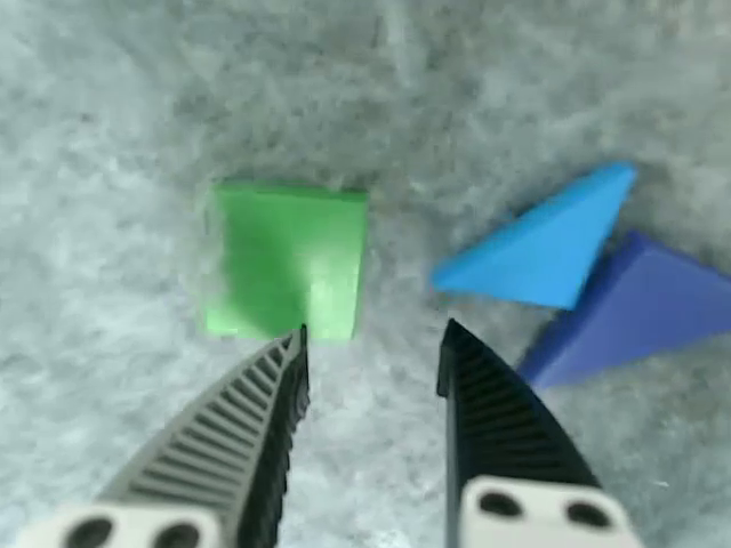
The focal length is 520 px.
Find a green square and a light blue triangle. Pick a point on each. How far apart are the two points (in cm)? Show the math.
Green square: at (287, 262), depth ≈ 11.2 cm
Light blue triangle: at (536, 252), depth ≈ 10.9 cm
Gap in the image plane ≈ 5.3 cm
Depth gap = 11.2 - 10.9 = 0.3 cm
Total distance = sqrt(gap in the image plane^2 + depth gap^2) = sqrt(5.3^2 + 0.3^2) = 5.3 cm
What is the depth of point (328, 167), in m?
0.105
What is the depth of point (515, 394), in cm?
9.8
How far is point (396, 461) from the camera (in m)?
0.146
